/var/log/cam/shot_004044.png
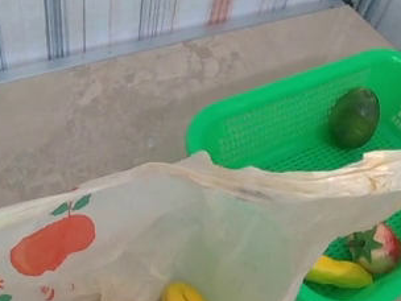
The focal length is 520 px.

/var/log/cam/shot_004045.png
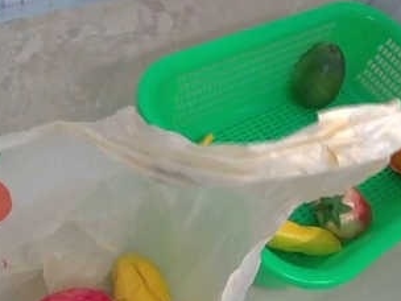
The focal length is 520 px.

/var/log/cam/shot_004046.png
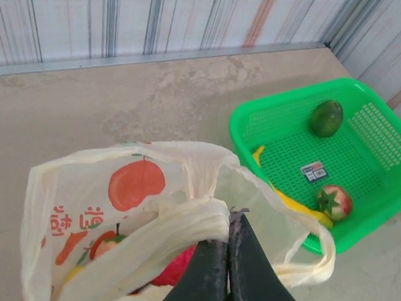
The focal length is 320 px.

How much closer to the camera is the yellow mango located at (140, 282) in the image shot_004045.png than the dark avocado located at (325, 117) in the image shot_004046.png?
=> 20.8 centimetres
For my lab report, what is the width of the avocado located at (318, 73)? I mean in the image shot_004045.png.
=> 6.1 centimetres
